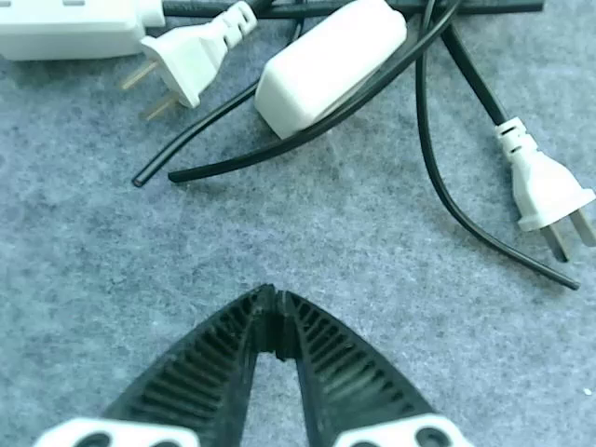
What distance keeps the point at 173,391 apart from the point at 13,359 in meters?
0.084

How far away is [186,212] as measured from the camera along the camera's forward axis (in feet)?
0.482

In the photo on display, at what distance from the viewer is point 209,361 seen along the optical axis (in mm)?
95

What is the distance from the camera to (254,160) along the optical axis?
0.453 feet

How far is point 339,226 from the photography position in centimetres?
15.1

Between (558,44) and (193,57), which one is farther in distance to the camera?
(558,44)

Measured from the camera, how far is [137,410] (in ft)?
0.262

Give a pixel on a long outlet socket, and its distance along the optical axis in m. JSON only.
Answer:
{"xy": [66, 22], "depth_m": 0.140}

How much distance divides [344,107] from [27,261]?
0.379 feet

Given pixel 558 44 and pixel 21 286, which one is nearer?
pixel 21 286

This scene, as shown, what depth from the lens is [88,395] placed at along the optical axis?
13.5 centimetres

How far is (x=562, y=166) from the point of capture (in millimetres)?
153

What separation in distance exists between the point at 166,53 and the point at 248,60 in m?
0.033

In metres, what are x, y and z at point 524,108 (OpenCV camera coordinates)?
(0.084, -0.046, 0.168)

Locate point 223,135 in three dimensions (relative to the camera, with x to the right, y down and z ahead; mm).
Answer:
(-33, -32, 153)

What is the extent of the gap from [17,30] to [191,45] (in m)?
0.058

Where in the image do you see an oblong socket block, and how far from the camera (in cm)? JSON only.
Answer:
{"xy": [331, 60], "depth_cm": 12.5}

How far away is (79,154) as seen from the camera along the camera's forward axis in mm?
147

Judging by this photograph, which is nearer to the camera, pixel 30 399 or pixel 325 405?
pixel 325 405

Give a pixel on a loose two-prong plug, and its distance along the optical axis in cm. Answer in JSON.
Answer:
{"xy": [191, 56], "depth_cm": 14.3}
